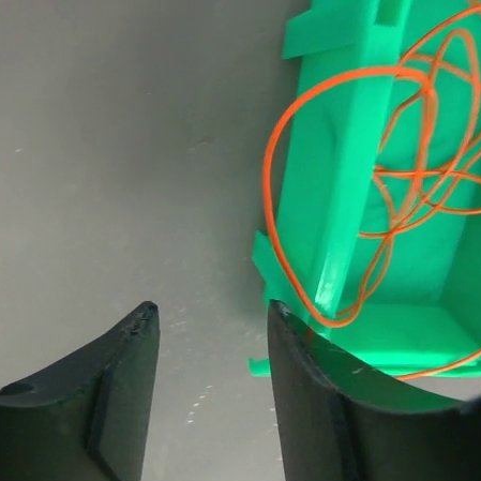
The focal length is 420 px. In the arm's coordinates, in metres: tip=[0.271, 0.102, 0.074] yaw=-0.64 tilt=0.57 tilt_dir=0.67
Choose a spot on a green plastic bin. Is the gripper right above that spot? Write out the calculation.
Green plastic bin: at (452, 288)
Going straight down, the gripper lands at: (192, 257)
Offset right in the picture: about 0.136 m
Offset up in the picture: about -0.021 m
Picture right, in the arm's axes = (cos(yaw), sin(yaw)) = (cos(-0.64), sin(-0.64)) = (0.802, -0.597)
Picture up, in the arm's axes = (-sin(yaw), cos(yaw)) = (0.597, 0.802)
Move = offset right * picture right + offset up * picture up = 0.136 * (0.802, -0.597) + (-0.021) * (0.597, 0.802) = (0.097, -0.098) m
Goal = tip + move = (0.271, 0.102) + (0.097, -0.098) = (0.368, 0.004) m
Distance to move = sqrt(0.097^2 + (-0.098)^2) = 0.138 m
Lined up (within 0.02 m)? 0.138 >= 0.02, so no
